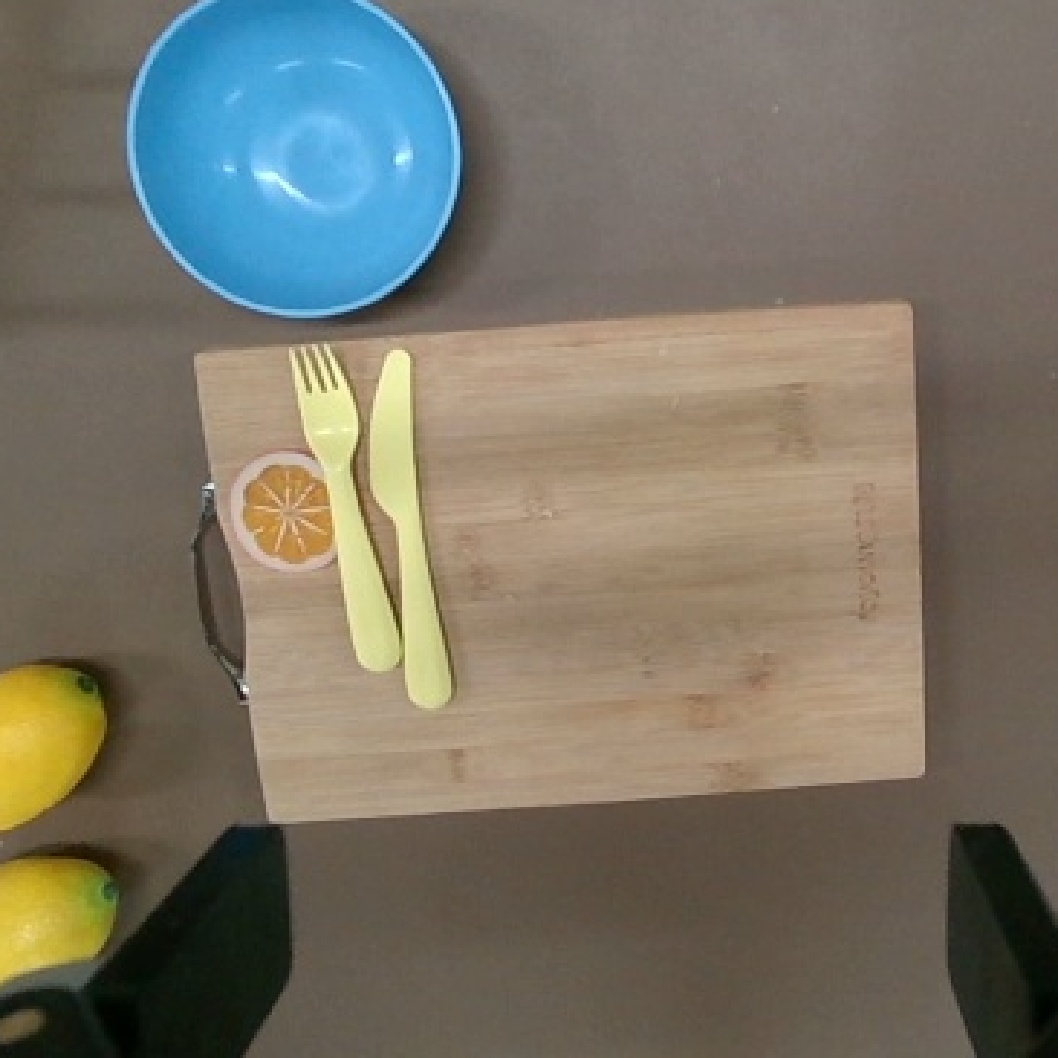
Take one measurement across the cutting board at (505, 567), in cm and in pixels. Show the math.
Real span ~ 32.2 cm
Opposite edges: (241, 587), (919, 538)
Span in pixels = sqrt((919 - 241)**2 + (587 - 538)**2) = 680 px
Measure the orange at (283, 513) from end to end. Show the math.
Real span ~ 5.6 cm
Opposite edges: (283, 452), (283, 570)
Span in pixels = 570 - 452 = 118 px
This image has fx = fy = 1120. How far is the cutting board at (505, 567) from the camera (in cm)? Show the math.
Distance = focal length * real span / span in pixels = 1120 * 32.2 / 680 = 53.0 cm
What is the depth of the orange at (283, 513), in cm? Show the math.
Distance = focal length * real span / span in pixels = 1120 * 5.6 / 118 = 53.2 cm
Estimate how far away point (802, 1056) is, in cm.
59.9
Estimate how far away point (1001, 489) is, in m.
0.543
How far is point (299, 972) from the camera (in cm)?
58.3
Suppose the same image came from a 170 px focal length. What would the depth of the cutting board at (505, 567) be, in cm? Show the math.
Distance = focal length * real span / span in pixels = 170 * 32.2 / 680 = 8.1 cm
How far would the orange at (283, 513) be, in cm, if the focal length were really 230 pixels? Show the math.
Distance = focal length * real span / span in pixels = 230 * 5.6 / 118 = 10.9 cm
